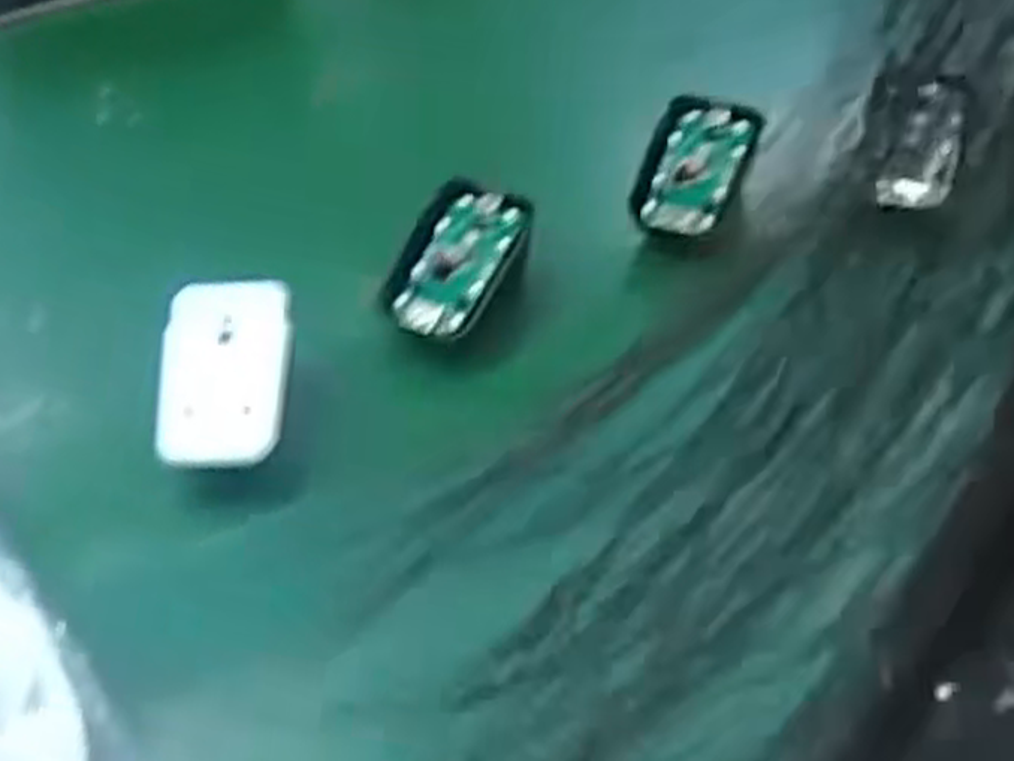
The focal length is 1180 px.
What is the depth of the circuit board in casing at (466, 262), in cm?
47.3
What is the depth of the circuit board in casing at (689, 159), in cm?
50.5
